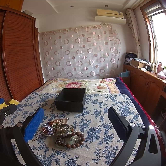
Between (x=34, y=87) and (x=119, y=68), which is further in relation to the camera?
(x=119, y=68)

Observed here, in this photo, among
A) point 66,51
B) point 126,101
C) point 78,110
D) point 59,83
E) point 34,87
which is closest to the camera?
point 78,110

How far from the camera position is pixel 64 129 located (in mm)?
218

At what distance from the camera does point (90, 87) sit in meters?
1.230

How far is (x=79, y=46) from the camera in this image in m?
1.992

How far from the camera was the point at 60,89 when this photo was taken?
4.054 feet

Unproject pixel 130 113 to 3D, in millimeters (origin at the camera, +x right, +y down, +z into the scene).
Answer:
(221, 132, 291)

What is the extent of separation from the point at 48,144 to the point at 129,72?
204.8cm

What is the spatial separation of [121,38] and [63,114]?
2405 millimetres

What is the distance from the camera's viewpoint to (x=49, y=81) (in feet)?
4.892

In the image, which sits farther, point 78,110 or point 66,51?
point 66,51

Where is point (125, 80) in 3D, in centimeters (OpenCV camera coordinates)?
(104.6, -6.9, 172.2)

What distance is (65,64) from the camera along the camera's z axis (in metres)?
2.190

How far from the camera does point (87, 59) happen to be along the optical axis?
6.953 ft

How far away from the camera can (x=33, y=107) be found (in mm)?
358

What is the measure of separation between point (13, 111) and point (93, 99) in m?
0.372

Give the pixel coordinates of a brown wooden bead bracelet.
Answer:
(76, 140)

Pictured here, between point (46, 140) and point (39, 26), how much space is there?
2.871 metres
